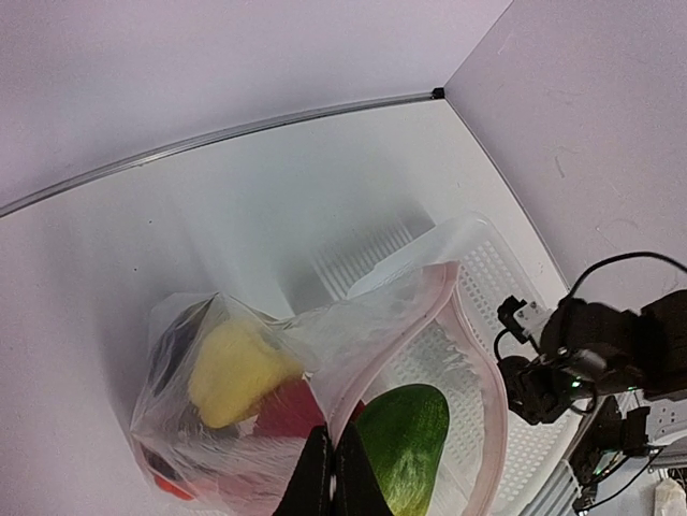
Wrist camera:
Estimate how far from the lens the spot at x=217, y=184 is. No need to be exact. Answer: About 47 cm.
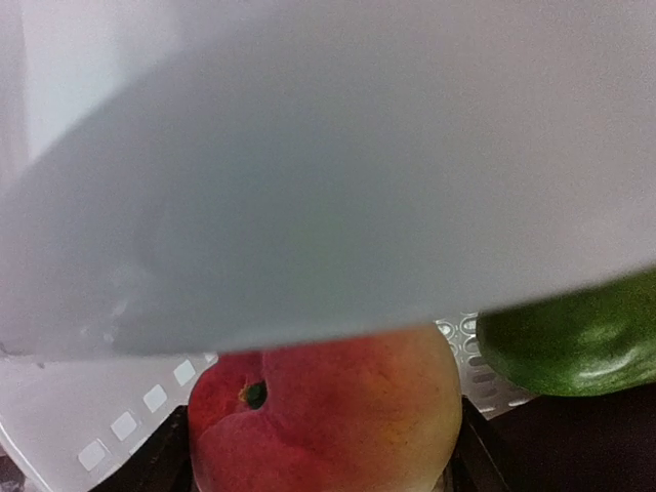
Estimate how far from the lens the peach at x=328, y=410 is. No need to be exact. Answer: About 7 cm.
